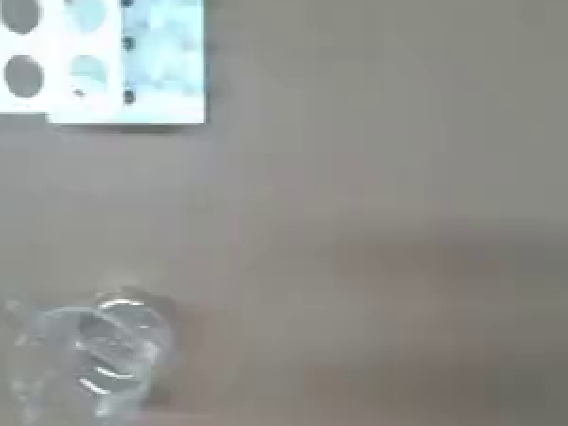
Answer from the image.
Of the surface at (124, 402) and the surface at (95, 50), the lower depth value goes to the surface at (95, 50).
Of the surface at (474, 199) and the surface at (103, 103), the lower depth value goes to the surface at (103, 103).
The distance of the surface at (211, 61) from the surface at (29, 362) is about 9 in.
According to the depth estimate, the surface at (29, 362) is 20 in from the camera.
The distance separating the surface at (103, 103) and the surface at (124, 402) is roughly 8 in.
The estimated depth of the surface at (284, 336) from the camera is 20 in.
